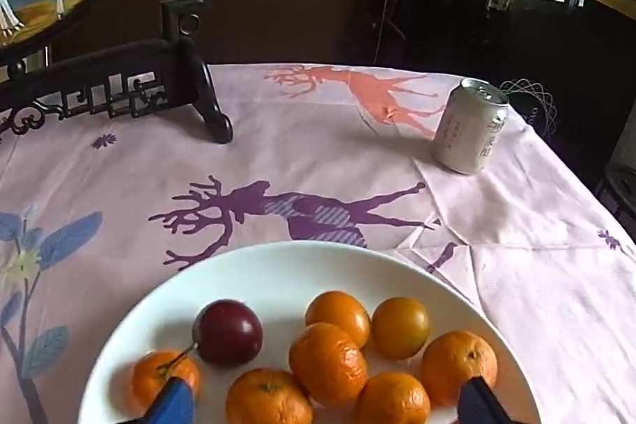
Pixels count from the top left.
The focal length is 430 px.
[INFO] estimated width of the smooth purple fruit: 3.9 centimeters
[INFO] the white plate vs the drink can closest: the white plate
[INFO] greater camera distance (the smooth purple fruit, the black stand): the black stand
